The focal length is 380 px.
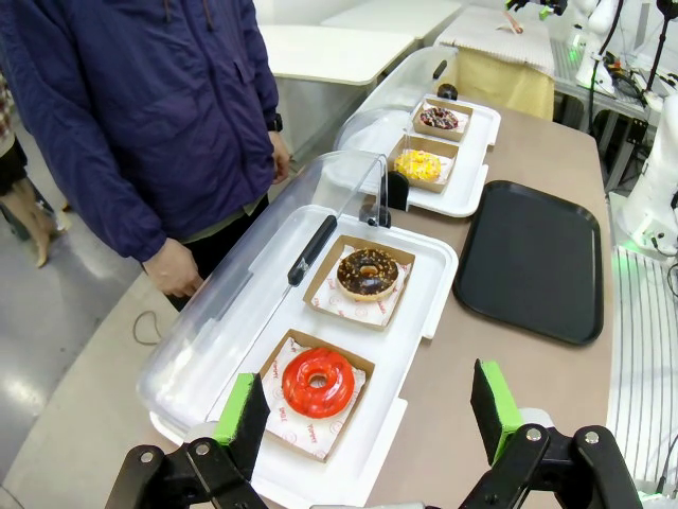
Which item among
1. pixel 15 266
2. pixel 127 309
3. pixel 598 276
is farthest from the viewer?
pixel 15 266

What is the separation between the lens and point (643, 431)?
490 mm

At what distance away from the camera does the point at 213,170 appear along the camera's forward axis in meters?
0.643

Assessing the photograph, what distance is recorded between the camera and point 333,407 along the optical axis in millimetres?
443

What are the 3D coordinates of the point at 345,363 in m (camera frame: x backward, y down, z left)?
(-0.477, 0.131, -0.008)

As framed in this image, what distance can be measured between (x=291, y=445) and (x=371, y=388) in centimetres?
12.8

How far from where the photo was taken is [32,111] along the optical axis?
38.6 centimetres

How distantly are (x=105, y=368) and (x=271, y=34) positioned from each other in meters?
1.682

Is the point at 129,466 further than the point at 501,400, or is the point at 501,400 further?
the point at 501,400

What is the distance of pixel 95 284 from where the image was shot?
1767 millimetres

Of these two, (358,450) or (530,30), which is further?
(530,30)

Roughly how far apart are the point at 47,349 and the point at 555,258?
2108 mm

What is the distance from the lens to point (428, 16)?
185.4cm

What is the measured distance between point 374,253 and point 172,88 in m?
0.413

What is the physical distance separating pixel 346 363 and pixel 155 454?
15.73 inches

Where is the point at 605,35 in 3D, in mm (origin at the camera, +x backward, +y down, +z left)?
(-1191, -996, -1180)

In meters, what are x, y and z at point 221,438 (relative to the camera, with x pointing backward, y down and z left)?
(-0.100, 0.052, 0.034)

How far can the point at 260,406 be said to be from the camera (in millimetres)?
128

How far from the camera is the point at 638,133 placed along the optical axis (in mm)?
1468

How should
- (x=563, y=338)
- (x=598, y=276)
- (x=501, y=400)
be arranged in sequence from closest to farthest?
(x=501, y=400) → (x=563, y=338) → (x=598, y=276)

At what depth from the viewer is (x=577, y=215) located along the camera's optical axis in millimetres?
690

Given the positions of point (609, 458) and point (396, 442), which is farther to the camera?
point (396, 442)

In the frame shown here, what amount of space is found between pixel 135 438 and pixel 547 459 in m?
1.568
